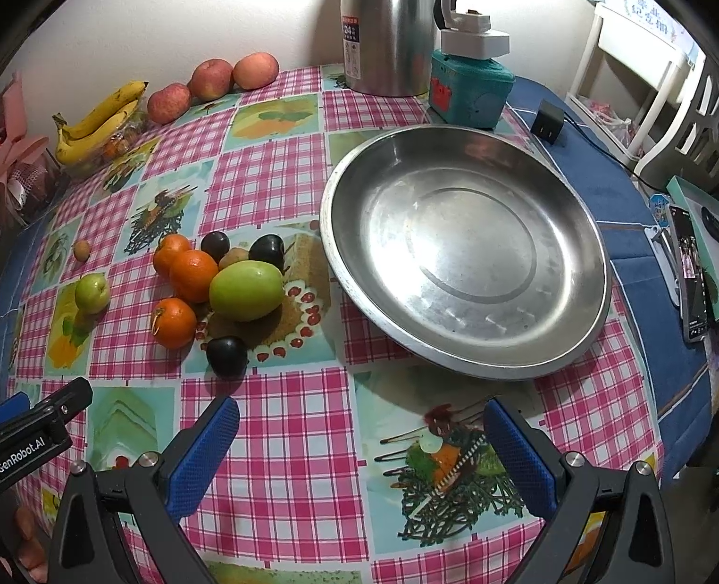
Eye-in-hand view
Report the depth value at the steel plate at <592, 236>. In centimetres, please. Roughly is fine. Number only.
19

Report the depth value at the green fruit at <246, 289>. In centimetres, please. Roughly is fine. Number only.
17

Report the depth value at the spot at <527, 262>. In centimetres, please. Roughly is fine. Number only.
21

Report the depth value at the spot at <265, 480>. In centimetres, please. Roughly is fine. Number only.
14

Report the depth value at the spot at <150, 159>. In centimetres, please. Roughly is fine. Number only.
30

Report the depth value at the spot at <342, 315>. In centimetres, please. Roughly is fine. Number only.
19

